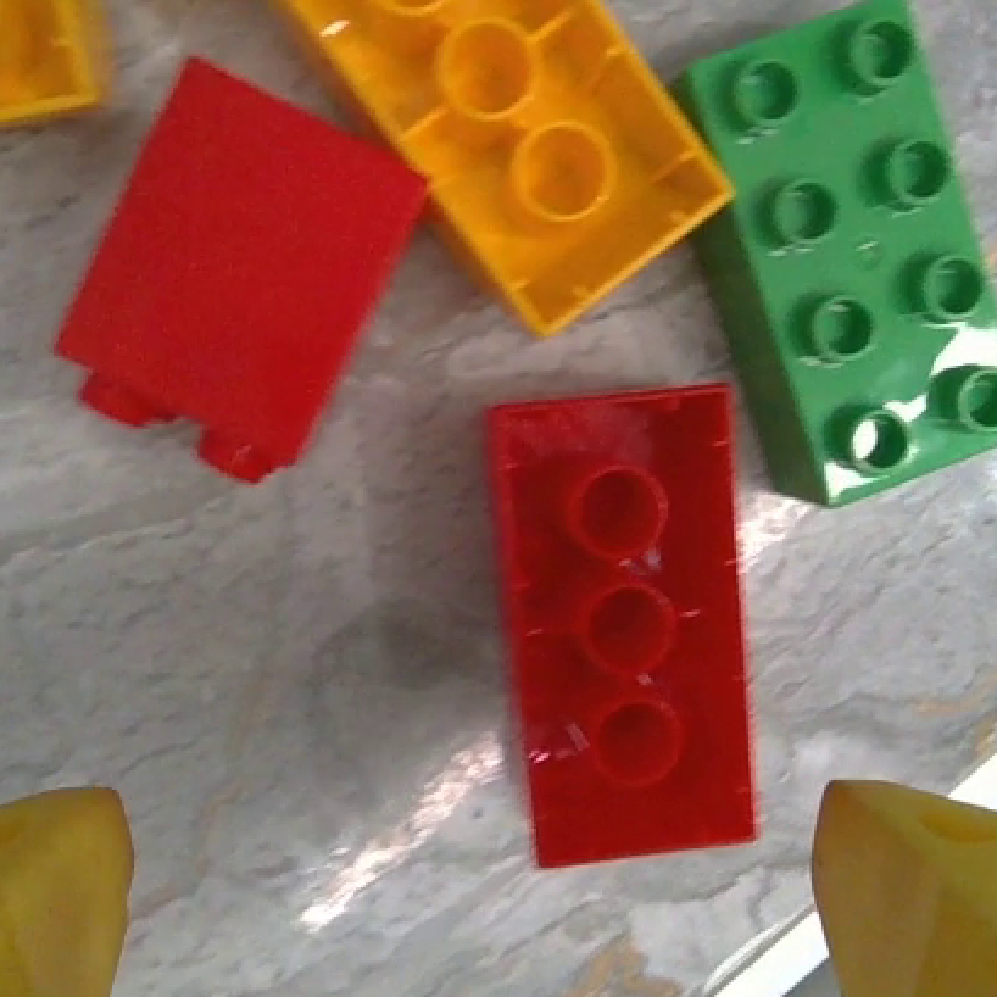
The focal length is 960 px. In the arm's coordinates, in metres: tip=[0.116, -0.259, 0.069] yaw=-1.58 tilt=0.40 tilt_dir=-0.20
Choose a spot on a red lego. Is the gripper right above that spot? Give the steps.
Red lego: at (620, 620)
Spot straight below the gripper: (439, 682)
Error right in the image ≈ 0.024 m
Error up in the image ≈ 0.013 m
Image right, in the arm's axes = (cos(yaw), sin(yaw)) = (cos(-1.58), sin(-1.58)) = (-0.009, -1.000)
Image up, in the arm's axes = (-sin(yaw), cos(yaw)) = (1.000, -0.009)
Move = error right · image right + error up · image up = 0.024 · (-0.009, -1.000) + 0.013 · (1.000, -0.009) = (0.013, -0.024) m
Goal = tip + move = (0.116, -0.259) + (0.013, -0.024) = (0.129, -0.283) m
Distance to move = √(0.013² + (-0.024)²) = 0.027 m
Lined up (within 0.02 m)? 0.027 ≥ 0.02, so no
